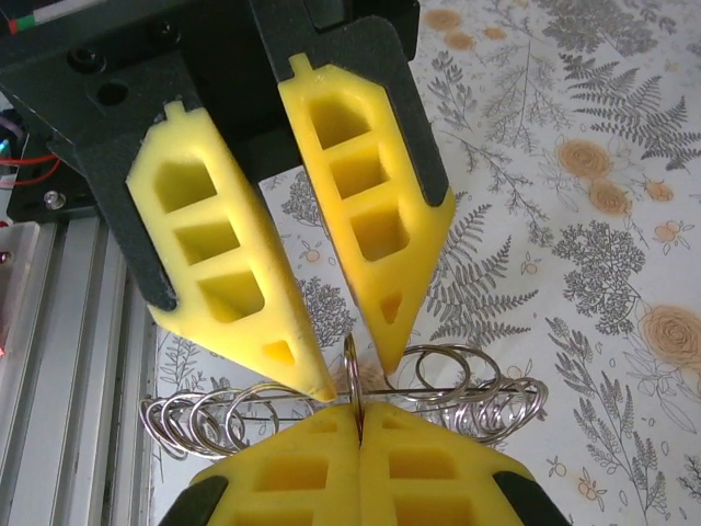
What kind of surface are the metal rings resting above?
A floral-patterned surface.
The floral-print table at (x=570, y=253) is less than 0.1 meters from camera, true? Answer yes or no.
No.
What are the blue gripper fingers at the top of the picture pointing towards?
The gripper fingers are yellow, not blue, and they point towards a bunch of silver metal rings.
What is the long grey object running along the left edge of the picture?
It is a grooved metal rail or frame piece.
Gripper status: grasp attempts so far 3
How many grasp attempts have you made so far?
I have made 3 grasp attempts so far.
